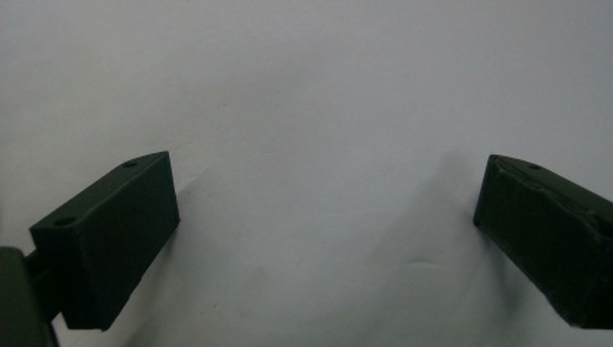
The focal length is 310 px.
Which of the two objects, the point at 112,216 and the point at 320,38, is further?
the point at 320,38

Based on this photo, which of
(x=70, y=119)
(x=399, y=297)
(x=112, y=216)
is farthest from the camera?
(x=70, y=119)

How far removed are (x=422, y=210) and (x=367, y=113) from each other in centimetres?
4.0

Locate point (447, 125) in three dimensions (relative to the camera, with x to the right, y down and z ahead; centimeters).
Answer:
(5.1, -1.8, 11.4)

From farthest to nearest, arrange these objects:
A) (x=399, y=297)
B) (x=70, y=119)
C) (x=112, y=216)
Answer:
1. (x=70, y=119)
2. (x=399, y=297)
3. (x=112, y=216)

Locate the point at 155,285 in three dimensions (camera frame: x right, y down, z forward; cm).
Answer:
(-4.3, 3.2, 8.8)

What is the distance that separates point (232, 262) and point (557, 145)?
0.393 feet

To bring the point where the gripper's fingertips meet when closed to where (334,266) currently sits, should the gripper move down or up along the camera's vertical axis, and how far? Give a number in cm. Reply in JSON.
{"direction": "down", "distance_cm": 3.2}

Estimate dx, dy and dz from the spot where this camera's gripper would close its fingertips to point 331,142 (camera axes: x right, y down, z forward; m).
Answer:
(0.004, -0.006, 0.002)

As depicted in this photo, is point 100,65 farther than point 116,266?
Yes

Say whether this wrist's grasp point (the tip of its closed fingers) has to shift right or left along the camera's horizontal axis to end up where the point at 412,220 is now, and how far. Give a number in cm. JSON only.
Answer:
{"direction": "right", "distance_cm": 2.9}

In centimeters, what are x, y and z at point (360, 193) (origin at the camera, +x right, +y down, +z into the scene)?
(1.7, 0.6, 10.2)

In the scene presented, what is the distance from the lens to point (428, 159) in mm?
108

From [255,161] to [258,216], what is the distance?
0.76 inches

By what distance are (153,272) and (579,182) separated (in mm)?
140

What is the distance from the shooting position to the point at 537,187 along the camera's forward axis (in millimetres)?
68

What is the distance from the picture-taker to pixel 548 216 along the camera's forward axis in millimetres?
65

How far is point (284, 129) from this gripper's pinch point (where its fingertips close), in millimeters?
17

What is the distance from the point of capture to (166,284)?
89 millimetres

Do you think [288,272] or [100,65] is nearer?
[288,272]

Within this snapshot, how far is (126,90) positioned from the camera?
0.116 m

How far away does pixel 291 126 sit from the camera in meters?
0.112

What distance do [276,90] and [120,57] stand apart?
64 mm

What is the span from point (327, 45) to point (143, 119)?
7.6 cm

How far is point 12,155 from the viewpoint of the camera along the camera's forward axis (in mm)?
104

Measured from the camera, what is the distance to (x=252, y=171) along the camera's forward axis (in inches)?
4.09

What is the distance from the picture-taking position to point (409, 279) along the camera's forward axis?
91 mm
